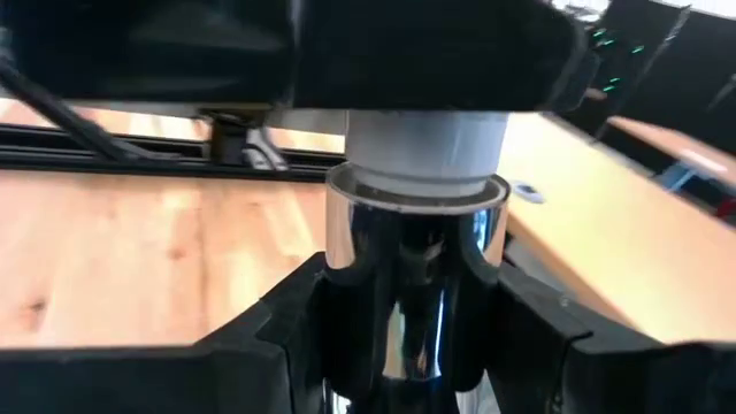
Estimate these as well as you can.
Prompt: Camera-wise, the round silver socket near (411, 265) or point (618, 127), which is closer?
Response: The round silver socket near (411, 265).

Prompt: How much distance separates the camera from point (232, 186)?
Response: 534 mm.

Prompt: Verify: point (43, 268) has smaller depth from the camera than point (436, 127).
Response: Nope.

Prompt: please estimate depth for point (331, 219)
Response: 75 mm.

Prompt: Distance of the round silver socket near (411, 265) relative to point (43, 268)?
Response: 414 mm.

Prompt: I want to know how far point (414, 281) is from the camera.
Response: 70 mm.

